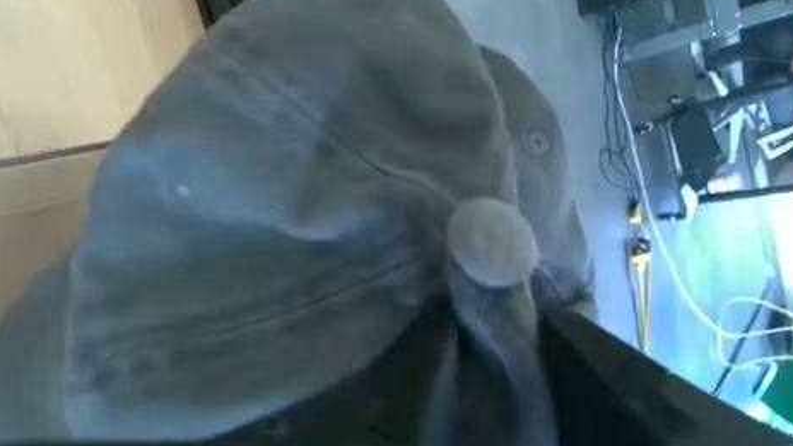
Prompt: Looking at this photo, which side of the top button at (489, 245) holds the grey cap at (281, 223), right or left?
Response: left

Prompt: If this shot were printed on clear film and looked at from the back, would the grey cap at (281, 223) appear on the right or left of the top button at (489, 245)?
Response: right

